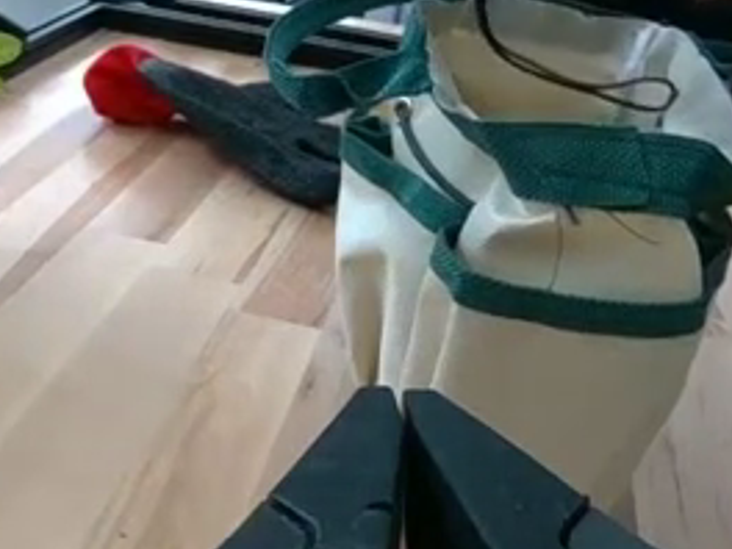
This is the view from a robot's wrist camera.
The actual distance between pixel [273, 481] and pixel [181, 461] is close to 3 cm.
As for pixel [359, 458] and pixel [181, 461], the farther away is pixel [181, 461].
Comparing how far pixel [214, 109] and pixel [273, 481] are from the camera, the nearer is pixel [273, 481].
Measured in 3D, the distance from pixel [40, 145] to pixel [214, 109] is 11 cm.
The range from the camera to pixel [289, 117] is 58 cm.
